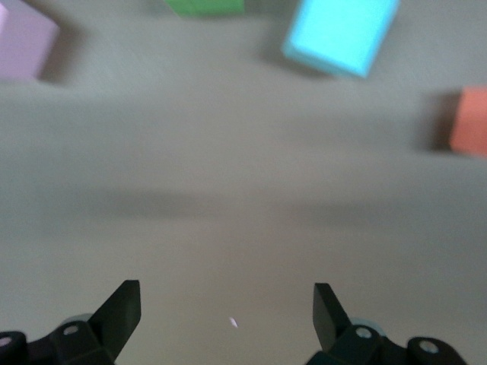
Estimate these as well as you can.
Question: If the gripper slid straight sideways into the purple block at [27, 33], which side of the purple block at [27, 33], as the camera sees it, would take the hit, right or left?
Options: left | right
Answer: right

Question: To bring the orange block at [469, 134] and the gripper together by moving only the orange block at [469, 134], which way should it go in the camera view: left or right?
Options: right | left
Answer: left

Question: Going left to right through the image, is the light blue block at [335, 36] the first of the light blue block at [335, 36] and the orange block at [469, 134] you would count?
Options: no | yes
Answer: yes

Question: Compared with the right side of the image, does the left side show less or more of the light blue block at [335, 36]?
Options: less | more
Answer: less

